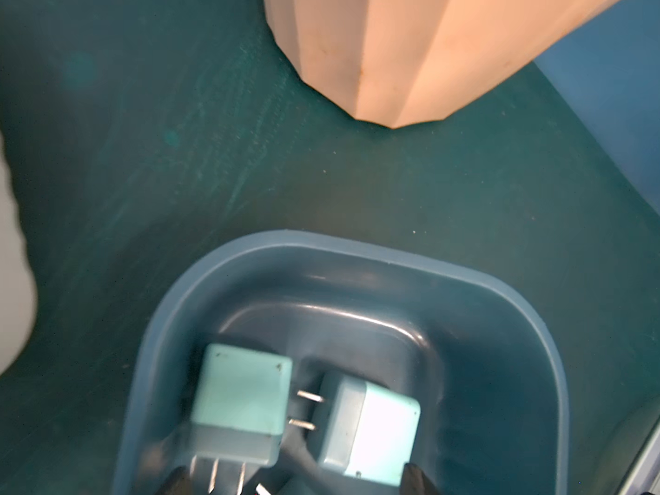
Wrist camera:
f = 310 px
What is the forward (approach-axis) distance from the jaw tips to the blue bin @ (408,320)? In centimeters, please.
8.3 cm
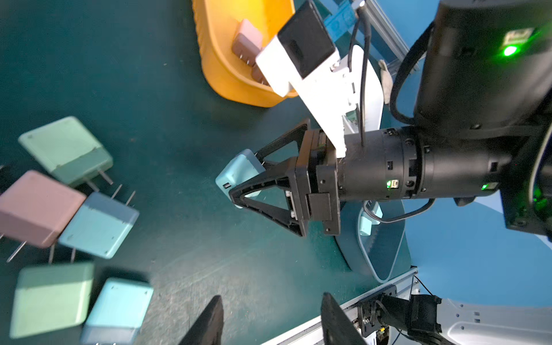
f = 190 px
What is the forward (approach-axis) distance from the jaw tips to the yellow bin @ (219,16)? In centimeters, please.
30.7 cm
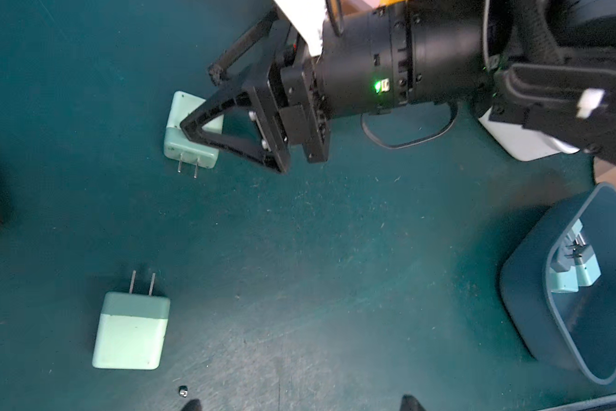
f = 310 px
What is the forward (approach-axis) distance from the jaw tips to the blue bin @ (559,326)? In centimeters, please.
18.7 cm
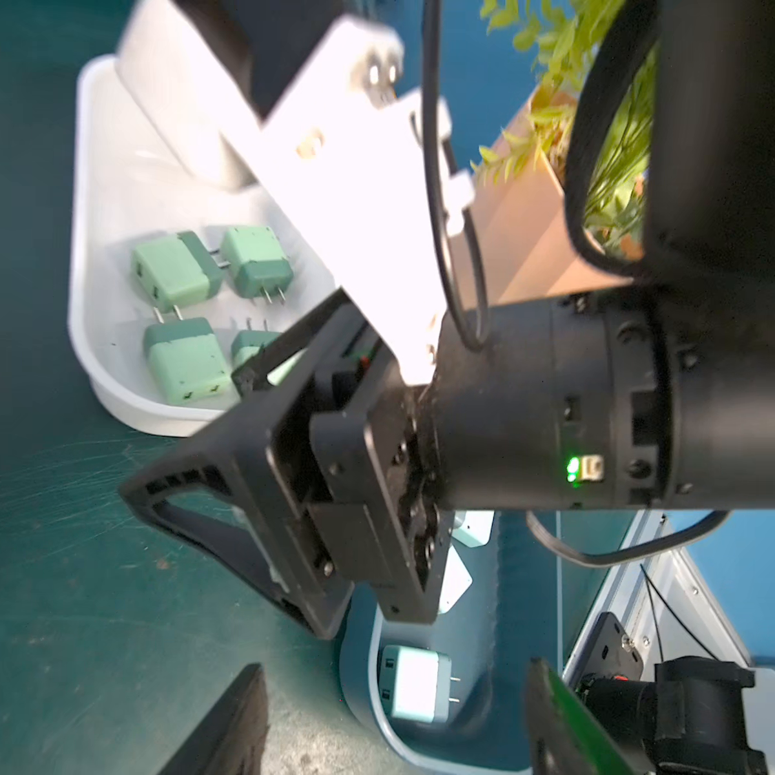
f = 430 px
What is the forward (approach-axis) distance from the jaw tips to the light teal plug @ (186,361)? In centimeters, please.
19.6 cm
